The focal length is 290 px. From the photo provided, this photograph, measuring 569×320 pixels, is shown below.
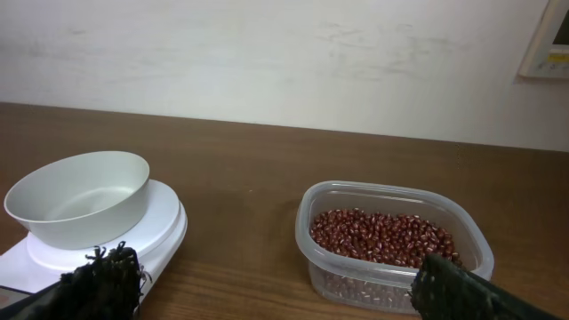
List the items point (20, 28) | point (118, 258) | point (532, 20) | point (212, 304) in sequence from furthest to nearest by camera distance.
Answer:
point (20, 28)
point (532, 20)
point (212, 304)
point (118, 258)

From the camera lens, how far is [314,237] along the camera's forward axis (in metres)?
0.279

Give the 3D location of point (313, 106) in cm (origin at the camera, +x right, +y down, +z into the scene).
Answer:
(6.6, -11.2, 60.6)

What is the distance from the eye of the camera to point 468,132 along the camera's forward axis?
0.582 metres

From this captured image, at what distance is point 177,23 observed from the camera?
565 millimetres

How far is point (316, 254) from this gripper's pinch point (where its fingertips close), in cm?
14.3

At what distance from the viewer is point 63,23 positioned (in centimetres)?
59.8

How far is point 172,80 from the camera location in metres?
0.624

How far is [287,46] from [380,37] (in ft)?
0.562

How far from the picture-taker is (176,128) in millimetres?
609

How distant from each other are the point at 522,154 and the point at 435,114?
7.16 inches

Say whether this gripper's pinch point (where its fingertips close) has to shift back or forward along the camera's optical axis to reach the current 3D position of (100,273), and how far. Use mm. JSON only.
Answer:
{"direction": "back", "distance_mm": 18}

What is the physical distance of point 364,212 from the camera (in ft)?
1.023

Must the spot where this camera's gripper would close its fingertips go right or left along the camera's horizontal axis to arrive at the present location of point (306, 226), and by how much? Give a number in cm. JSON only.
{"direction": "right", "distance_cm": 2.2}

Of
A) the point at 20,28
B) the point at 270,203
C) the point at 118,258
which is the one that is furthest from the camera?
the point at 20,28

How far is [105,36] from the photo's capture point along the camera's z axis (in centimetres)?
59.9

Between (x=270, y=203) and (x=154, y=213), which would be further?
(x=270, y=203)

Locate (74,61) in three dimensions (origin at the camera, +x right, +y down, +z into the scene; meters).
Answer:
(-0.464, -0.219, 0.638)

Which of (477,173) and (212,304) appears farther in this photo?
(477,173)

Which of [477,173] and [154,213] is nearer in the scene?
[154,213]

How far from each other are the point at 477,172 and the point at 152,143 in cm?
58.5

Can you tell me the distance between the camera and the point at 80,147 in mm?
522

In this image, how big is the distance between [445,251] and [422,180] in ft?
0.714

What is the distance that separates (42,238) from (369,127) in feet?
1.806

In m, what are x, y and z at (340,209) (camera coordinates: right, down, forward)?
(0.064, 0.054, 0.314)

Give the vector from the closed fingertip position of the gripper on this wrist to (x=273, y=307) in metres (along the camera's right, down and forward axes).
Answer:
(-0.008, 0.101, 0.170)

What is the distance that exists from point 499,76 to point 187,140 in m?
0.594
